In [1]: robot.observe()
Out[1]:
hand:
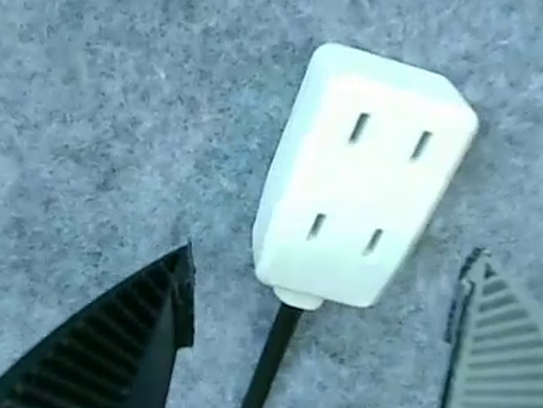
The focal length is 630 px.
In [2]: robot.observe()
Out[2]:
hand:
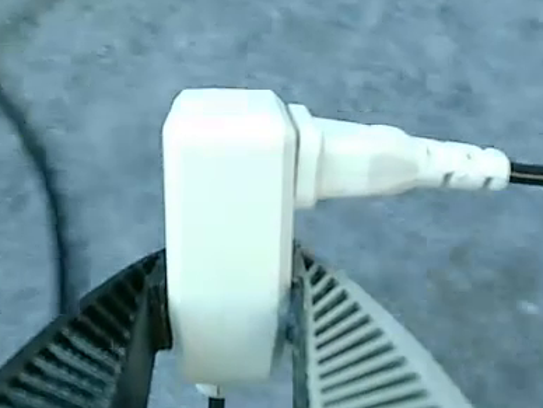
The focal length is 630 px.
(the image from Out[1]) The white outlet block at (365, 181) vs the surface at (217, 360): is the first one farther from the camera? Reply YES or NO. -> NO
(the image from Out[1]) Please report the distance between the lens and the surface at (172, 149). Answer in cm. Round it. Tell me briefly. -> 14 centimeters or so.
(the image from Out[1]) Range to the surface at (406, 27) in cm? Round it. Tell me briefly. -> Depth: 13 centimeters.
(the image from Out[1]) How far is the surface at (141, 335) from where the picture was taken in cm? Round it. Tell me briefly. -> Roughly 10 centimeters.
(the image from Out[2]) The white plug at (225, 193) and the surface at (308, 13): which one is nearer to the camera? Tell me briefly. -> I'd say the white plug at (225, 193).
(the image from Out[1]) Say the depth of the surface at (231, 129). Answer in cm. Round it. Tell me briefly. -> I'd say 13 centimeters.
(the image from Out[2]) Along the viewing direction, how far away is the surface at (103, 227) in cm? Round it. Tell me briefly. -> It's roughly 19 centimeters from the lens.
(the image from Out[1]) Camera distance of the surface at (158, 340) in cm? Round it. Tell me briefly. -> 11 centimeters, roughly.
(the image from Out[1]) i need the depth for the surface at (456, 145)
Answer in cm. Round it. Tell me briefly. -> Close to 11 centimeters.
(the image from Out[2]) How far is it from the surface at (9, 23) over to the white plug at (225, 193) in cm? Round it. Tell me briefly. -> 12 centimeters or so.
